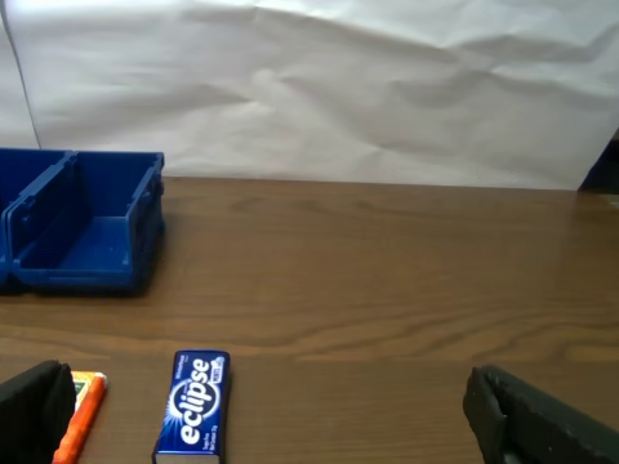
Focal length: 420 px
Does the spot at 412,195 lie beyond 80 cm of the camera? No.
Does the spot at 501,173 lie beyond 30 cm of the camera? Yes.
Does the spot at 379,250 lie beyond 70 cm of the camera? No.
